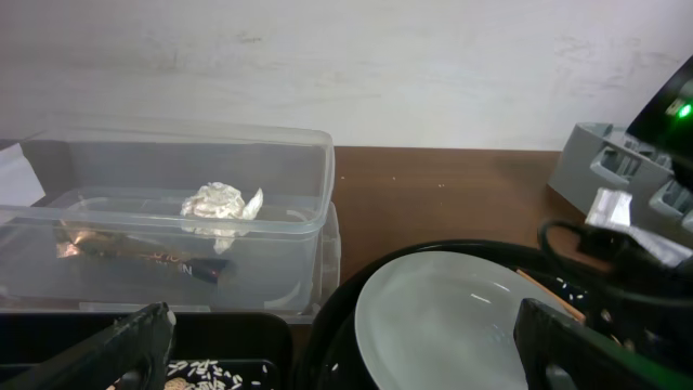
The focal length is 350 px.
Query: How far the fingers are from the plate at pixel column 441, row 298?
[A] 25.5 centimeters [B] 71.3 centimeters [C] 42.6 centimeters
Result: A
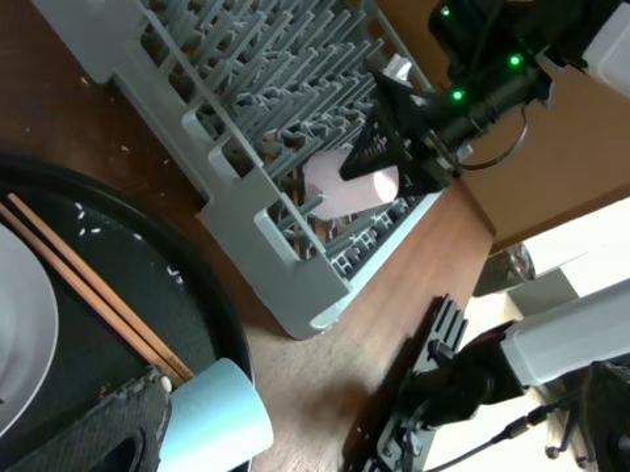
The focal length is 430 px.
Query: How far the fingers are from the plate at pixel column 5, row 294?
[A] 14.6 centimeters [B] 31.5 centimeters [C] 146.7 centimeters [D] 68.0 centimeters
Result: B
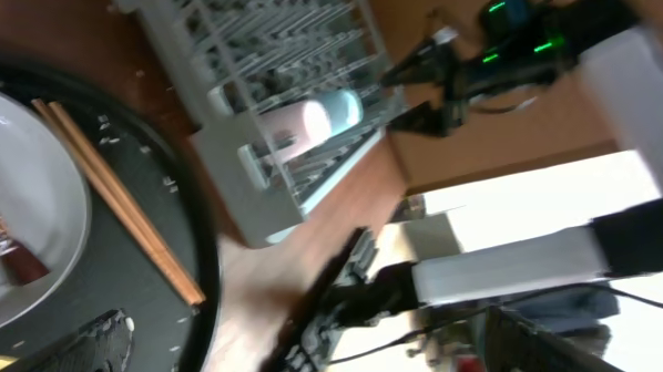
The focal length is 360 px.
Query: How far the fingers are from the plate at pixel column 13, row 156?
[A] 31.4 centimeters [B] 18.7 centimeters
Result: A
